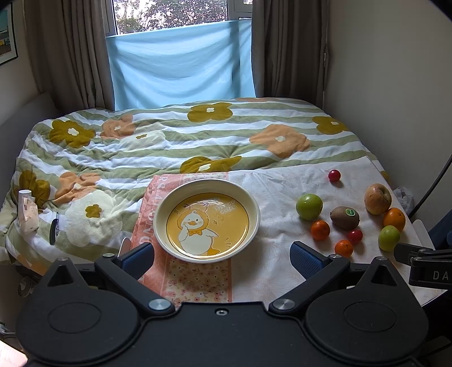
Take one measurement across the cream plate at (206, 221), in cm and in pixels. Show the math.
True size ≈ 19.5 cm
Opposite edges: (153, 222), (260, 219)
Size in the image = √((260 − 153)² + (222 − 219)²) = 107 px
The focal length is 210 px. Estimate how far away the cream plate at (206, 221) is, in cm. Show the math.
Depth = focal length × true size ÷ size in the image = 210 × 19.5 ÷ 107 = 38.3 cm
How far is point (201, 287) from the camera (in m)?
0.320
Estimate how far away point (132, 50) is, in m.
1.189
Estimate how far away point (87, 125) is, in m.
1.125
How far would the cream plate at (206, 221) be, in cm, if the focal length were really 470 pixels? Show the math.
Depth = focal length × true size ÷ size in the image = 470 × 19.5 ÷ 107 = 85.7 cm
